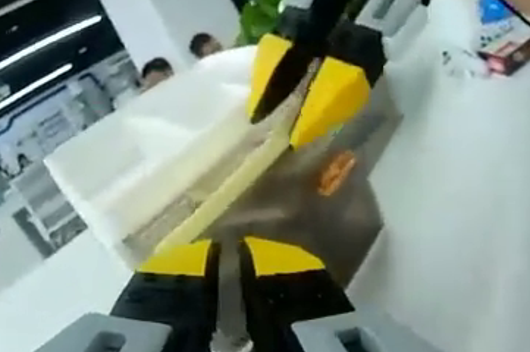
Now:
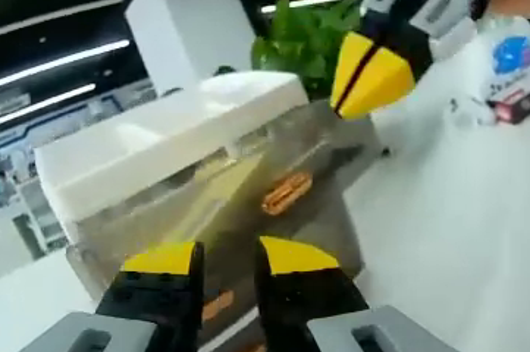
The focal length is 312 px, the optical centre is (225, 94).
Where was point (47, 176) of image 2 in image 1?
[80, 198]
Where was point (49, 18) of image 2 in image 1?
[20, 4]
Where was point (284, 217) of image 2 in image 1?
[331, 203]
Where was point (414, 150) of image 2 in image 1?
[410, 106]
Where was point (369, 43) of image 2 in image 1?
moved
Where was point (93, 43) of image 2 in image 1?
[65, 23]
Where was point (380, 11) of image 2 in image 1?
moved
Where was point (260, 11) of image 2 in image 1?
out of view
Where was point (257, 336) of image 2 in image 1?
hidden
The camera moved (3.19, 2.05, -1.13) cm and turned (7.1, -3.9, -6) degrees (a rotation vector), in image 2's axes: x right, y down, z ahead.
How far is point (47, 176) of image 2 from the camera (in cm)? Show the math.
Same point in image 1: (80, 198)
Lens distortion: too large to triangulate
Estimated depth ≈ 17.3 cm
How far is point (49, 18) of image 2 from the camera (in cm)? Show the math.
Same point in image 1: (20, 4)
Lens distortion: too large to triangulate
Estimated depth ≈ 312.1 cm
